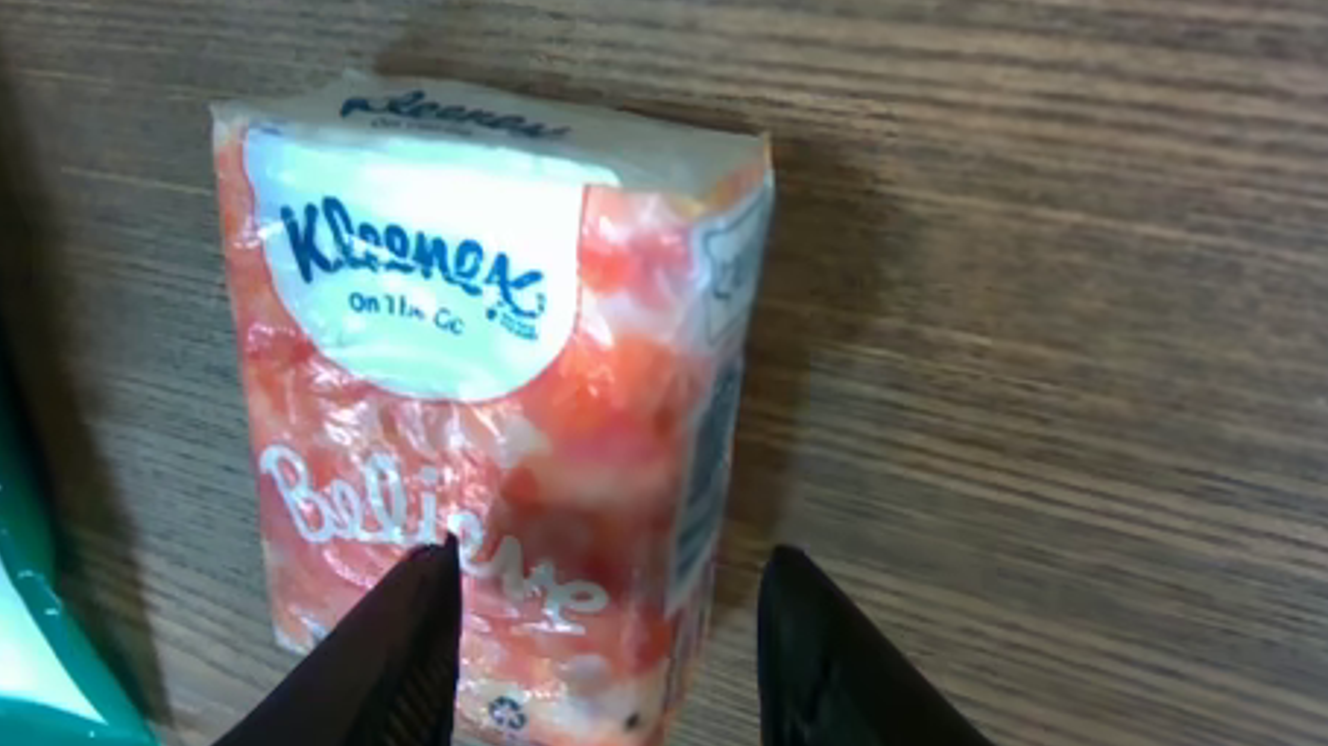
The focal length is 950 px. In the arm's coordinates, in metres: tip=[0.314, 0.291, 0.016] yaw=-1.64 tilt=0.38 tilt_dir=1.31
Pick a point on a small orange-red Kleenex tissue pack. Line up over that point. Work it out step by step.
Small orange-red Kleenex tissue pack: pixel (487, 422)
Where the gripper would land: (612, 580)
Gap right in the image: about -0.013 m
Gap up in the image: about 0.016 m
Image right, in the arm's axes = (cos(yaw), sin(yaw)) = (cos(-1.64), sin(-1.64)) = (-0.069, -0.998)
Image up, in the arm's axes = (-sin(yaw), cos(yaw)) = (0.998, -0.069)
Move = gap right * image right + gap up * image up = -0.013 * (-0.069, -0.998) + 0.016 * (0.998, -0.069) = (0.017, 0.012) m
Target = tip + move = (0.314, 0.291) + (0.017, 0.012) = (0.331, 0.303) m
Length of the move = sqrt(0.017^2 + 0.012^2) = 0.021 m
Lined up to begin with (within 0.02 m)? 0.021 >= 0.02, so no
